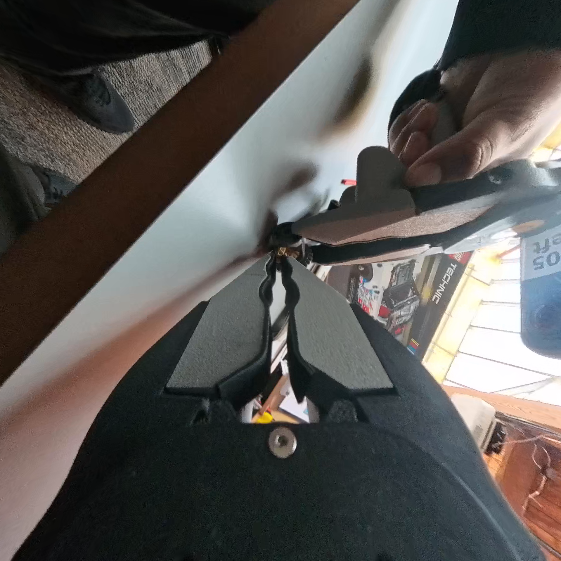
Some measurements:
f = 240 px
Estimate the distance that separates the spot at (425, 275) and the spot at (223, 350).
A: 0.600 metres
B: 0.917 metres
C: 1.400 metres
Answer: A
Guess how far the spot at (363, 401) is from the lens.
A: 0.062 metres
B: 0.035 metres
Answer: A
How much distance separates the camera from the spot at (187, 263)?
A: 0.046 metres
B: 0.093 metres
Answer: B
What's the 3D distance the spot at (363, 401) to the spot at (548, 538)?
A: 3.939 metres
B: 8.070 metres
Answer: A
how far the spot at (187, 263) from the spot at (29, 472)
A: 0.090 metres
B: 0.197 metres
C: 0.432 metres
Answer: A
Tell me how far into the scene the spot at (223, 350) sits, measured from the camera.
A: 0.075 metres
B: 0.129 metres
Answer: A
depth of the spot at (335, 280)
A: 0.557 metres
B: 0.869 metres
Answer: A
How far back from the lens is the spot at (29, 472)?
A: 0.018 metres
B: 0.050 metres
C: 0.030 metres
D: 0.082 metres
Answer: D
